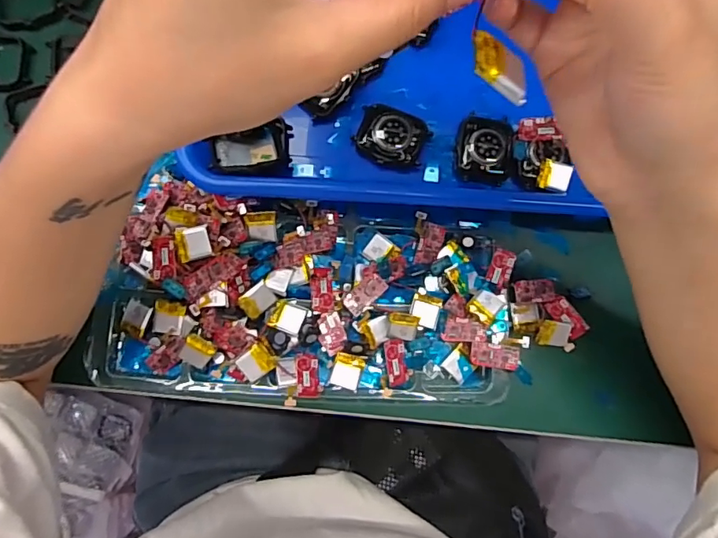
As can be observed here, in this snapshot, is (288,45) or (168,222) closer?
(288,45)

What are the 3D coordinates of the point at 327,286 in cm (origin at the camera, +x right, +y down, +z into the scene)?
(-2.0, 1.1, 32.4)

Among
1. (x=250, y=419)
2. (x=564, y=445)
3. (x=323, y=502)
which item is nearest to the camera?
(x=323, y=502)

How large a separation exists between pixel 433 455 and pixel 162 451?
10.90 inches

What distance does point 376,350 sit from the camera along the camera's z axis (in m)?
0.332

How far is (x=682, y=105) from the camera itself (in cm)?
16.1

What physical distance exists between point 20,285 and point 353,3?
0.178 metres

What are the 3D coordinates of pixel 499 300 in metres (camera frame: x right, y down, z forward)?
(0.091, 0.020, 0.330)

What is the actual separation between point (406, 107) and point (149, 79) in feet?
0.746

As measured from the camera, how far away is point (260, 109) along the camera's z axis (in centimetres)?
14.9

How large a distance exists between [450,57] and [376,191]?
4.12 inches

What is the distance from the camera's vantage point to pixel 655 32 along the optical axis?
0.485 feet

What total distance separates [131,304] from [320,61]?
242 millimetres

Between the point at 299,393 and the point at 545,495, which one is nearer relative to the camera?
the point at 299,393

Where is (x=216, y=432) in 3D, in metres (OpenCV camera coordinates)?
(-0.149, 0.171, 0.530)

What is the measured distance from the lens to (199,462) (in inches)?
20.19

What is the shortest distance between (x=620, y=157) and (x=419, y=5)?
9.9 centimetres

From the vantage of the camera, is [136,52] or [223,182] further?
[223,182]

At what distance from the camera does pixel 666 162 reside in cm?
18.1

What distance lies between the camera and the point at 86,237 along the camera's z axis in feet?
0.676

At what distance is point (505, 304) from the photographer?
1.086 ft

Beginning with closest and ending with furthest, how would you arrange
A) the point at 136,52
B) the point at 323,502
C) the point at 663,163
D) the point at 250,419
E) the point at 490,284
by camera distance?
the point at 136,52, the point at 663,163, the point at 490,284, the point at 323,502, the point at 250,419

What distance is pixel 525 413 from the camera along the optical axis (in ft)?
1.144
